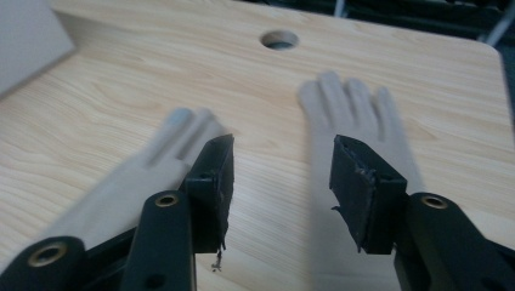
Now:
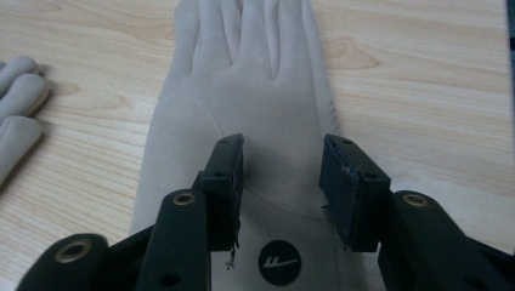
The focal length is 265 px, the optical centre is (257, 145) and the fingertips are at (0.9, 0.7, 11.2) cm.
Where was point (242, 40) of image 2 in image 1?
[358, 115]
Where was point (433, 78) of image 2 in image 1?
[470, 150]
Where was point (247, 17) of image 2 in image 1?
[358, 103]
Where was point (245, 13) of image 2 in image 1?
[356, 100]
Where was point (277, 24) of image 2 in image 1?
[377, 110]
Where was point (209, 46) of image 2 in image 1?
[340, 117]
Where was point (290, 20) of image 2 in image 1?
[386, 108]
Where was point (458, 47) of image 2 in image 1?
[483, 133]
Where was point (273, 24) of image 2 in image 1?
[373, 110]
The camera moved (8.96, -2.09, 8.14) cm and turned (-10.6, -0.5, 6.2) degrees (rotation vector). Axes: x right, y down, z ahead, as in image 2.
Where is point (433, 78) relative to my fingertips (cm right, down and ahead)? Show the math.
In image 1: (470, 150)
Lens distortion: small
Without the rotation = (470, 150) rotated by (10.6, 0.5, -6.2) degrees = (475, 76)
Disparity in x = 475 - 433 = 42 px
Pixels from centre = 475 - 257 = 218 px
Depth = (focal length · move right - pixels from centre · move ahead) / disparity = (265 · 8.96 - 218 · 8.14) / 42 = (2374.4 - 1774.52) / 42 = 599.88 / 42 = 14.3 cm
Right of the camera = (x - centre x) · depth / focal length = (433 - 257) · 14.3 / 265 = 9.5 cm
Down from the camera = (y - centre y) · depth / focal length = (78 - 145) · 14.3 / 265 = -3.6 cm
From the fingertips = (right, down, depth) - fingertips = (9.5, -3.6, 14.3) - (0.9, 0.7, 11.2) = (8.6, -4.3, 3.1) cm
Is that point where the fingertips would close? no
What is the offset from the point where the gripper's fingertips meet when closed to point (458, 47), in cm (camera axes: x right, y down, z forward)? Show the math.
In image 1: (483, 133)
Lens distortion: small
Without the rotation = (483, 133) rotated by (10.6, 0.5, -6.2) degrees = (490, 57)
Disparity in x = 490 - 458 = 32 px
Pixels from centre = 490 - 257 = 233 px
Depth = (focal length · move right - pixels from centre · move ahead) / disparity = (265 · 8.96 - 233 · 8.14) / 32 = (2374.4 - 1896.62) / 32 = 477.78 / 32 = 14.9 cm
Right of the camera ≈ 11.5 cm
Down from the camera ≈ -5.6 cm
From the fingertips = (right, down, depth) - fingertips = (11.5, -5.6, 14.9) - (0.9, 0.7, 11.2) = (10.6, -6.3, 3.7) cm
Is that point where the fingertips would close? no
